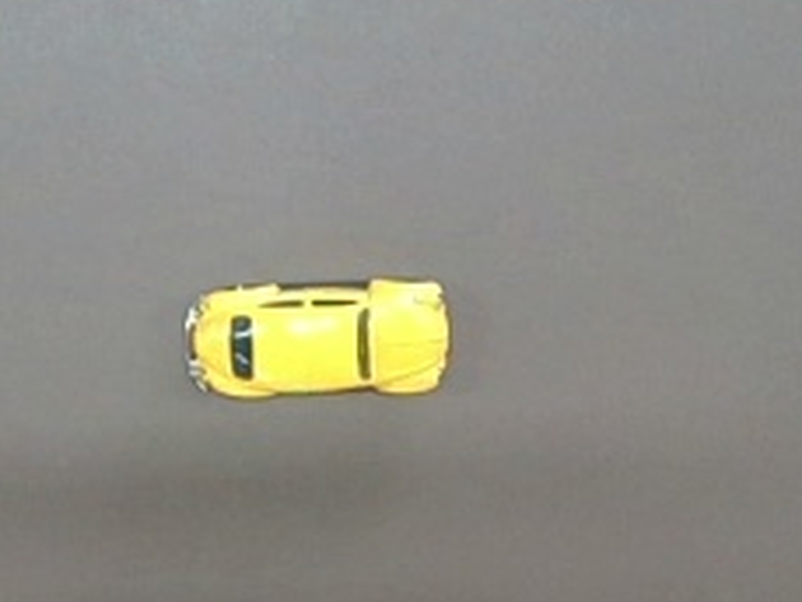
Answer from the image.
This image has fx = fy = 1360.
Measured across, the yellow beetle car at [351, 334] comes to 45 mm.
The range from the camera to the yellow beetle car at [351, 334] is 554 mm.
